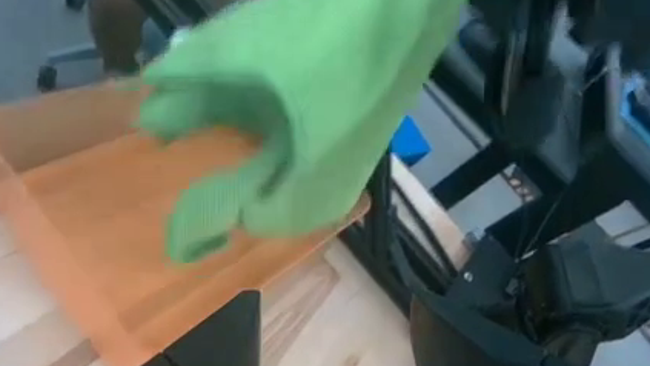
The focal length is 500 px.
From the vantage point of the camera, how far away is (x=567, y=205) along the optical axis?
0.790m

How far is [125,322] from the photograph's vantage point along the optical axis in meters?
0.327

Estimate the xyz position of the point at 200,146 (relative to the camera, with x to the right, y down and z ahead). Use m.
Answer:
(-0.117, -0.033, 0.460)

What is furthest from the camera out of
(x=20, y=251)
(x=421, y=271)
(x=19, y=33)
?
(x=19, y=33)

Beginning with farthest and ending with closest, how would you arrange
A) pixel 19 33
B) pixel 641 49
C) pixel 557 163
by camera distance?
pixel 19 33, pixel 557 163, pixel 641 49

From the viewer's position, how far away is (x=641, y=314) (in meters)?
0.391

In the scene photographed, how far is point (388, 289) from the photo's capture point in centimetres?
48.8

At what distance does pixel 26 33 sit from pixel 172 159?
1.372 metres

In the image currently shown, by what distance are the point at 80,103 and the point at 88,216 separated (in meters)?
0.081

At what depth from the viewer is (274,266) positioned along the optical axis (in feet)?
1.402

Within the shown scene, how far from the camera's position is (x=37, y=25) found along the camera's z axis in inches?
59.89

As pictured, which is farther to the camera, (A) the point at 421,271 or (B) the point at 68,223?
(A) the point at 421,271

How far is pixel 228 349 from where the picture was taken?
72 millimetres

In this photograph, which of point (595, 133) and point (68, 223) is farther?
point (595, 133)

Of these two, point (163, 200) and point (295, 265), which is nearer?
point (163, 200)

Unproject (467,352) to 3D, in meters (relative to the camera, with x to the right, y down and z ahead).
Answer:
(0.023, 0.027, 0.079)

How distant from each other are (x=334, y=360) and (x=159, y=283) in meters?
0.160

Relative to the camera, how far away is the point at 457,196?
153.4 cm

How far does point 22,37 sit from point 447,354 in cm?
173.0

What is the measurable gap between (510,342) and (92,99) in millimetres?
344

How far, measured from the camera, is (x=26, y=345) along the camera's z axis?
0.284 m

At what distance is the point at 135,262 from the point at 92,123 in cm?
11.1

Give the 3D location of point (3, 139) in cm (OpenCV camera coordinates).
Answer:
(-20.6, -2.8, 30.6)
